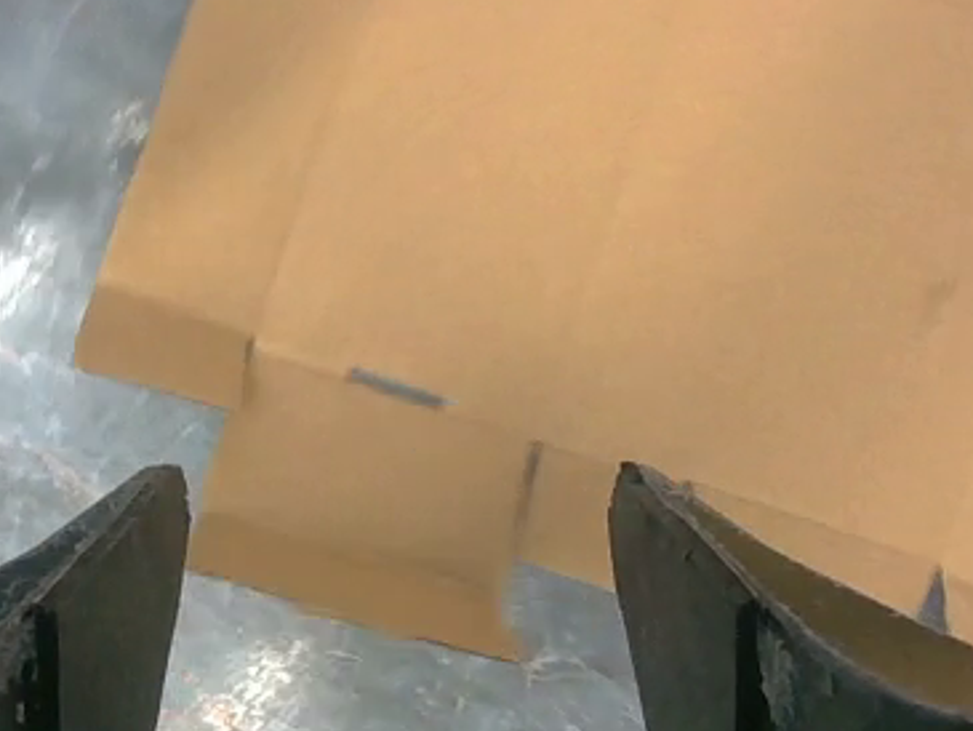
Input: How far does the hand need to go straight ahead to be even with the cardboard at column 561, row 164? Answer in cm.
Output: 17 cm
Input: Which side of the fingers is the cardboard on, and how far over? Answer in cm.
Output: right 5 cm
